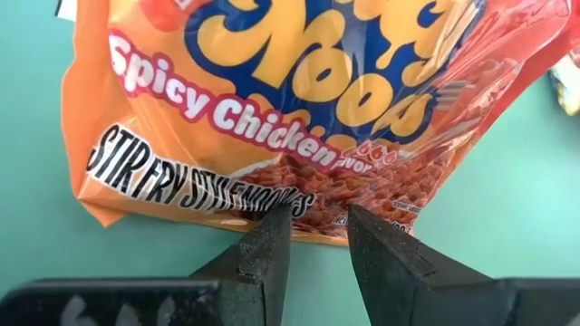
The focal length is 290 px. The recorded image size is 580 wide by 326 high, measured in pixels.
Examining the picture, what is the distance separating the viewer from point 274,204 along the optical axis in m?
0.099

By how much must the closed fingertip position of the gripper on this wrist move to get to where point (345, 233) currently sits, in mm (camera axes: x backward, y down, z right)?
(-5, 7, 11)

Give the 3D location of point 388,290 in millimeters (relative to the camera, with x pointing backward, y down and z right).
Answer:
(-71, 30, 23)

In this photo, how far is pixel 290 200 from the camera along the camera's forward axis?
0.325 feet

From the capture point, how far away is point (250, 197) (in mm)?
95

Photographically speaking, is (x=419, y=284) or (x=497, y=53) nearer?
(x=419, y=284)

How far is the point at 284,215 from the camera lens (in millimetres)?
94

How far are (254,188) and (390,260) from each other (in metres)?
0.045

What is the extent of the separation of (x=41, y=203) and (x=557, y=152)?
0.312 m

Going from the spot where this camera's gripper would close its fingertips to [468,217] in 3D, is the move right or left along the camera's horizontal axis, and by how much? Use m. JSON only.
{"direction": "right", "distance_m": 0.085}

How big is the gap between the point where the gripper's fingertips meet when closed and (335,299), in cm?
3.2

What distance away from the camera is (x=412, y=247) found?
7.1 cm

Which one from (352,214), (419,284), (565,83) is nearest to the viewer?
(419,284)

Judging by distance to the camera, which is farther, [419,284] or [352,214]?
[352,214]

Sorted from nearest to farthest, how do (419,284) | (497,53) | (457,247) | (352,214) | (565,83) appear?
1. (419,284)
2. (497,53)
3. (352,214)
4. (457,247)
5. (565,83)

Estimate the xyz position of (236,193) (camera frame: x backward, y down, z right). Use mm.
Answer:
(-92, 9, -18)

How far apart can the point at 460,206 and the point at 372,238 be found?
101 millimetres

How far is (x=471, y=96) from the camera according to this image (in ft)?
0.270

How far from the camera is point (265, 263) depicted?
6.4 centimetres

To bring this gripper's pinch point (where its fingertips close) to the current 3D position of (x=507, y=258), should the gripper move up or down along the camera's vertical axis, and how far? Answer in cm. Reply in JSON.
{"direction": "down", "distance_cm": 3.5}

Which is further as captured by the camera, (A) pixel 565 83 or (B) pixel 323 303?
(A) pixel 565 83

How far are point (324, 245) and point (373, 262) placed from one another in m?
0.037

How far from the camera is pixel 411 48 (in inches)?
2.73

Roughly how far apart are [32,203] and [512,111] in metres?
0.257

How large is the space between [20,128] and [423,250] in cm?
10.7

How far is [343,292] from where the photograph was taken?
114 mm

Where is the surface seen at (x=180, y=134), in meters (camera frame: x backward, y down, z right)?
(-0.077, -0.008, -0.029)
